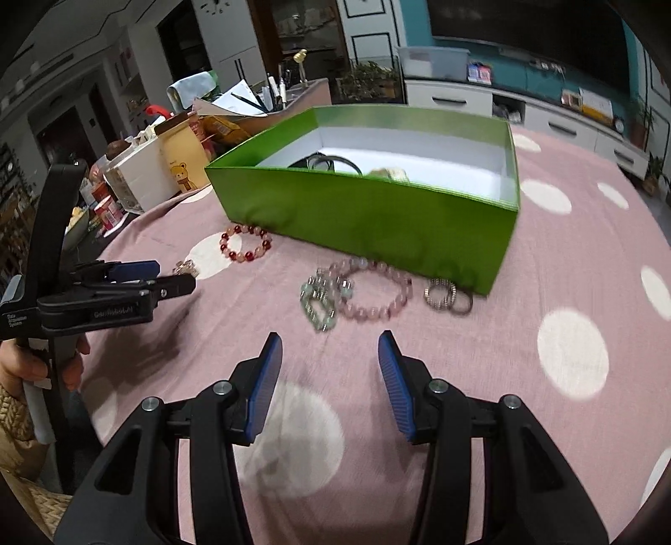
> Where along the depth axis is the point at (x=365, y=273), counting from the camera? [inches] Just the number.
7.6
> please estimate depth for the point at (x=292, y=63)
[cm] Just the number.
43.9
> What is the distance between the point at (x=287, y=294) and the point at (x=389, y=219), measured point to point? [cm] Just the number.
9.3
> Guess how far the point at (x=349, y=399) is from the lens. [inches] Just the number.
5.2
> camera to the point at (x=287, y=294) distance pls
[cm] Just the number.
19.4
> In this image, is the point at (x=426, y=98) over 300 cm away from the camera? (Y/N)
N
